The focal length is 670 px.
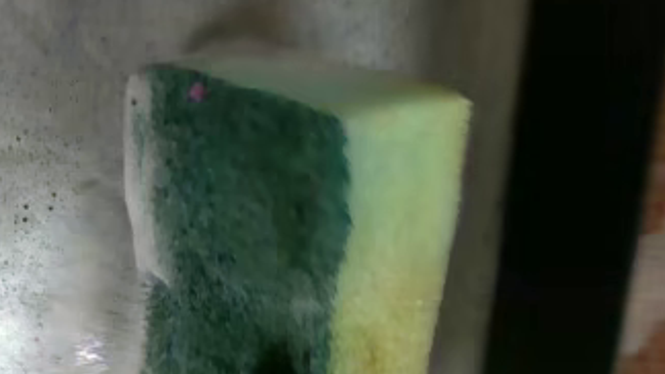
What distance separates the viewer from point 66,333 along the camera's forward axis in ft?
0.429

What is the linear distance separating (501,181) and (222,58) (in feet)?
0.196

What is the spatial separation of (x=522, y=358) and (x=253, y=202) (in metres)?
0.074

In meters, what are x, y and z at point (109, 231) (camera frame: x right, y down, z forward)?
(-0.044, 0.009, 0.129)

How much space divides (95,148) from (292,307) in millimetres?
56

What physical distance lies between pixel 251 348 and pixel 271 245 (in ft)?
0.054

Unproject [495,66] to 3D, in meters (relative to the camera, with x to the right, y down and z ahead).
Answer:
(0.031, -0.023, 0.132)

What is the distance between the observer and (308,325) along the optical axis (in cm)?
9.7

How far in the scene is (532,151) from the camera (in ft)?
0.443

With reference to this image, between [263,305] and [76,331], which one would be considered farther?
[76,331]

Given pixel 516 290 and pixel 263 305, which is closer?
pixel 263 305

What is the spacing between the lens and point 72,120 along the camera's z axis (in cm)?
12.6

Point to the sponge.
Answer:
[278, 259]

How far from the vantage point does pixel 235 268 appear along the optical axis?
0.329 feet

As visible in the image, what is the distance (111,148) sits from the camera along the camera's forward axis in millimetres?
127

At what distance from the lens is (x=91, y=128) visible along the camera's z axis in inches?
4.97

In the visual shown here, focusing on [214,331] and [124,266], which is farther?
[124,266]

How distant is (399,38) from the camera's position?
129 millimetres
